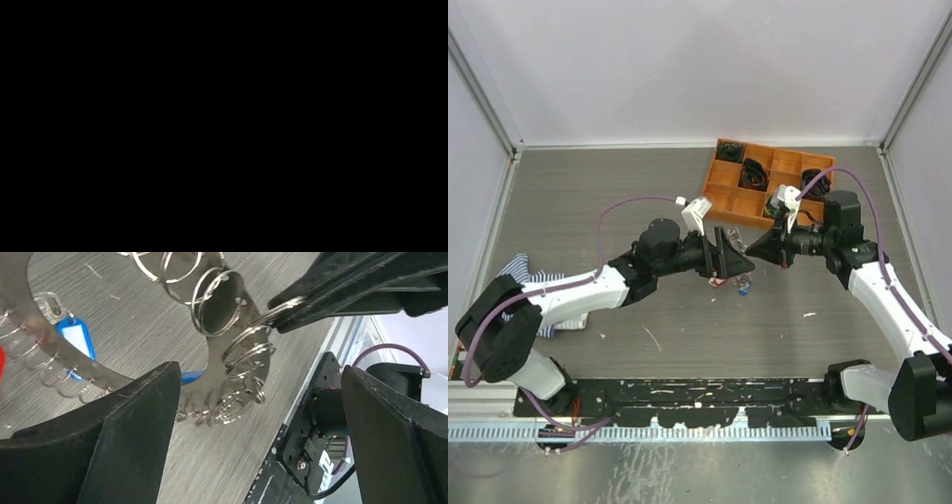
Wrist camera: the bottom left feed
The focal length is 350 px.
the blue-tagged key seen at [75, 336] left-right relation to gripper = left
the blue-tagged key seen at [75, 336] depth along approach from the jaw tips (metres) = 0.078
